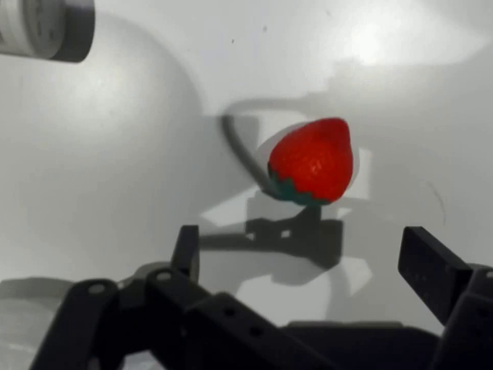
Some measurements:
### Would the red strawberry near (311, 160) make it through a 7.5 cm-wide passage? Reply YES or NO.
YES

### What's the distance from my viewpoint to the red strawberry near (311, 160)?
0.189 m

